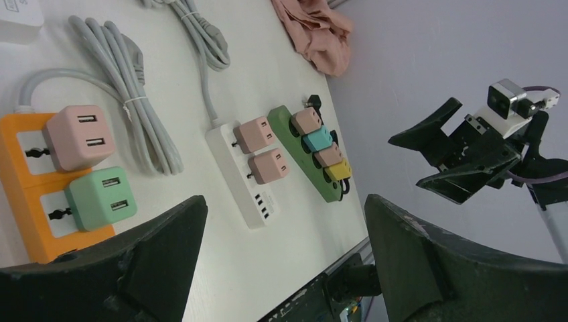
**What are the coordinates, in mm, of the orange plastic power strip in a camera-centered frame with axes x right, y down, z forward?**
(-185, 17, 202)

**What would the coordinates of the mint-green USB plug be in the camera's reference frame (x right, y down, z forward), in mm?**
(-132, 24, 200)

